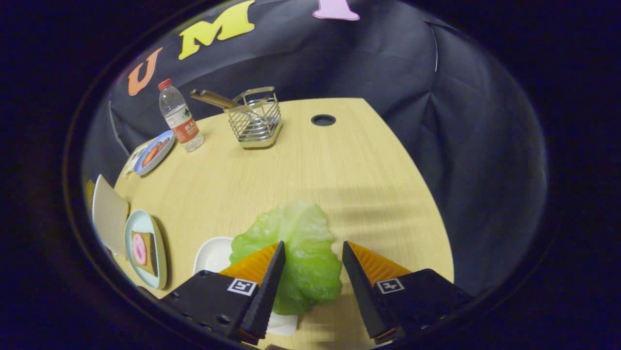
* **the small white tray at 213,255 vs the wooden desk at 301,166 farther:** wooden desk
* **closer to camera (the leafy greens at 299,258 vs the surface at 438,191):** leafy greens at 299,258
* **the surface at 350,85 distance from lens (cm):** 50.0
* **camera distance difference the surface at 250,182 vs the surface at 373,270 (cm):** 14.6
